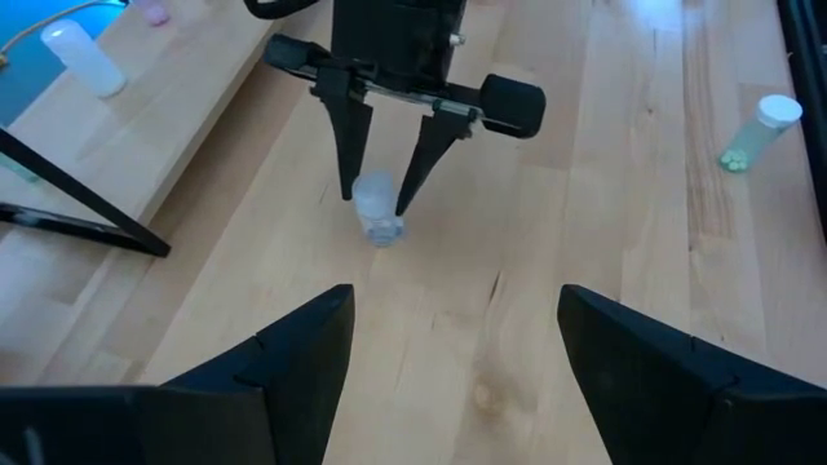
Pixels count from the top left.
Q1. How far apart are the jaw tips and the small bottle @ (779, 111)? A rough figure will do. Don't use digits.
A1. Thirty-three centimetres.

